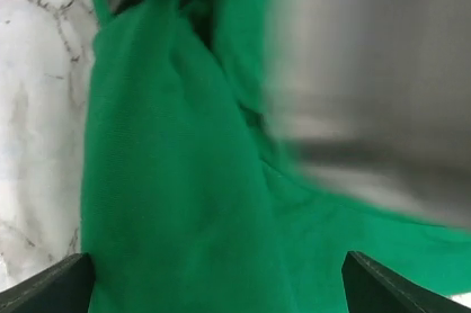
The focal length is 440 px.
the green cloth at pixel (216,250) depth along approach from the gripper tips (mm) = 6
